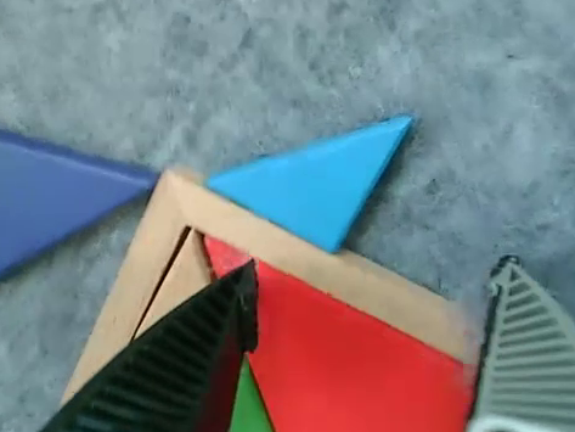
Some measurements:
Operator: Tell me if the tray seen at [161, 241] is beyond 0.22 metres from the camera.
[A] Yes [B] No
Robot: [B] No
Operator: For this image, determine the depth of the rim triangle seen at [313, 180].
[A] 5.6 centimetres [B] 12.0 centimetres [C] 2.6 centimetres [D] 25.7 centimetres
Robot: [B] 12.0 centimetres
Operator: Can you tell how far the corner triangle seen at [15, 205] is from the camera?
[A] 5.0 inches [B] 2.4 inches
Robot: [A] 5.0 inches
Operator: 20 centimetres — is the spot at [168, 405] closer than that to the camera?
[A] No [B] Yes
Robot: [B] Yes
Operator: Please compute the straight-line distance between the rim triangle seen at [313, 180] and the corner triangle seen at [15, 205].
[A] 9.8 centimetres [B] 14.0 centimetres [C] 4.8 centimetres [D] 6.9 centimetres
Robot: [D] 6.9 centimetres
